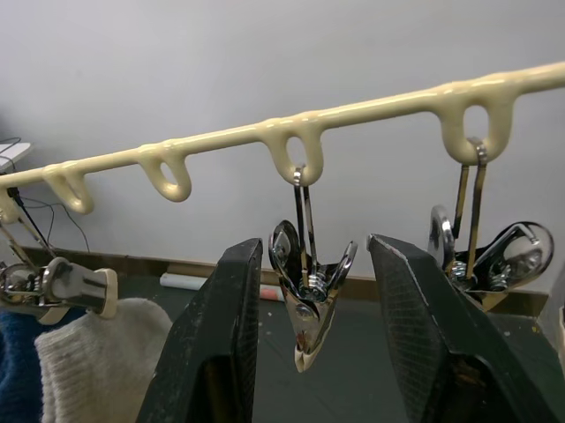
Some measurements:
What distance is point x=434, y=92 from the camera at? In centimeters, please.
9.8cm

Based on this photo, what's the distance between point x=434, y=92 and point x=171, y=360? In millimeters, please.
95mm

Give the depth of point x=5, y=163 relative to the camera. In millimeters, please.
846mm

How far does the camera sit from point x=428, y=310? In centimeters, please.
6.6cm

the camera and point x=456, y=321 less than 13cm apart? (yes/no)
yes

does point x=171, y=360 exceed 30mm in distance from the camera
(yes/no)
yes

